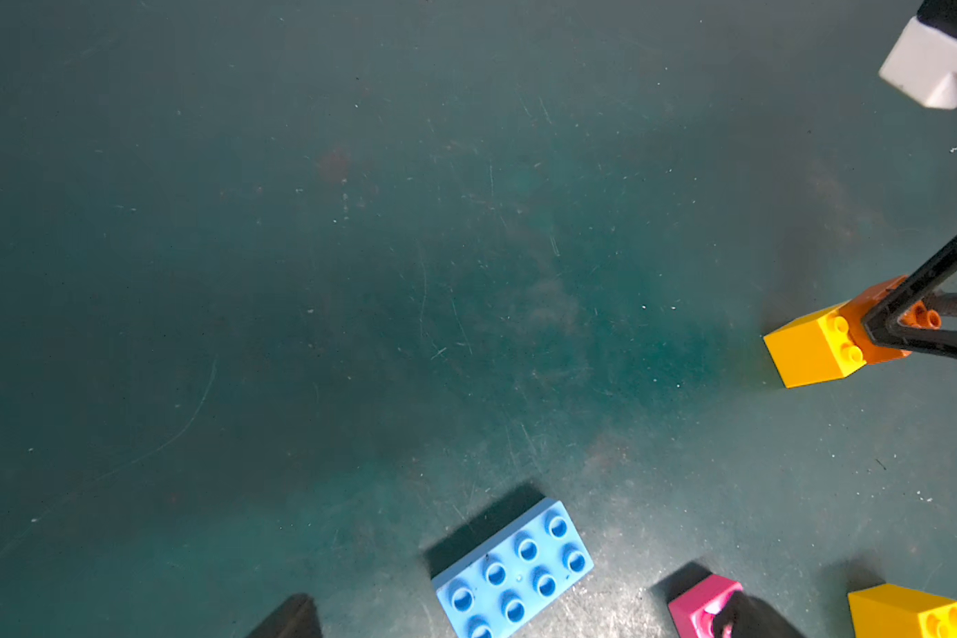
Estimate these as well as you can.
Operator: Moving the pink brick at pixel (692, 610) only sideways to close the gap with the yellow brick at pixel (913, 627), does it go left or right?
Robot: right
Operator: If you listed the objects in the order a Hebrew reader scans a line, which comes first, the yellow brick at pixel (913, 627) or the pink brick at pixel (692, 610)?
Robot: the yellow brick
